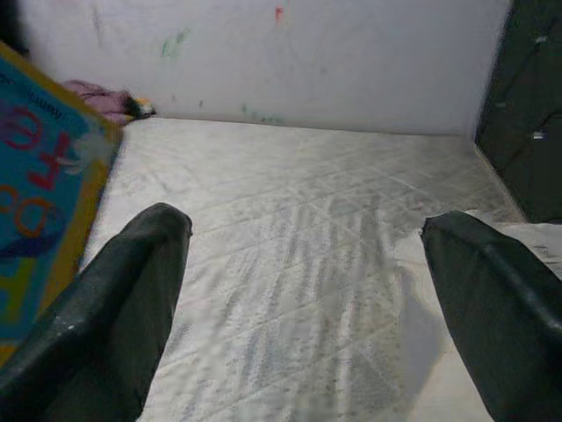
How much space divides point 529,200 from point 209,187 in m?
0.792

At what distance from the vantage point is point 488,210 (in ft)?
2.857

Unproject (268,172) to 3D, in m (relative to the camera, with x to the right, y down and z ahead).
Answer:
(-0.037, -0.104, 1.069)

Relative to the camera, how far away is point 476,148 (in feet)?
3.879

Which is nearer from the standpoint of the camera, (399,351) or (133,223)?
(133,223)

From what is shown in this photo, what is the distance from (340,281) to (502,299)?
0.621 m

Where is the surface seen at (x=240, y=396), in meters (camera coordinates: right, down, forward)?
(-0.055, 0.257, 0.489)

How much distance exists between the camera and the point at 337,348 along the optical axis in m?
0.551

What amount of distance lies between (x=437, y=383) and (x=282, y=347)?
0.795ft

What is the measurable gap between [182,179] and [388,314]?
2.258ft

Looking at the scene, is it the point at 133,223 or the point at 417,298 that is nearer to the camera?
the point at 133,223

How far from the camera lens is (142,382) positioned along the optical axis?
7.1 centimetres

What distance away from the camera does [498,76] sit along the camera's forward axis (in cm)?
108.4

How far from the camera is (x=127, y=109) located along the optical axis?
4.824 feet

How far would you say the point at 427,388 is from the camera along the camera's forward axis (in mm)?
383

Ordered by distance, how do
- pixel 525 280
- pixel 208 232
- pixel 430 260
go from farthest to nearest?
pixel 208 232
pixel 430 260
pixel 525 280

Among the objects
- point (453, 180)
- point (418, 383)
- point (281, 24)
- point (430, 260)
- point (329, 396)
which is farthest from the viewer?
point (281, 24)

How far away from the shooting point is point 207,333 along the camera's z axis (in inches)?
22.68

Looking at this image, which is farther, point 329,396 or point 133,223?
point 329,396

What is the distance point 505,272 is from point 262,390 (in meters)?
0.494

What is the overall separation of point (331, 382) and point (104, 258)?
509 mm

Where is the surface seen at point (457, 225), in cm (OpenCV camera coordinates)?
(4.4, 0.4, 8.9)

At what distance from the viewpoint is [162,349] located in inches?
3.18
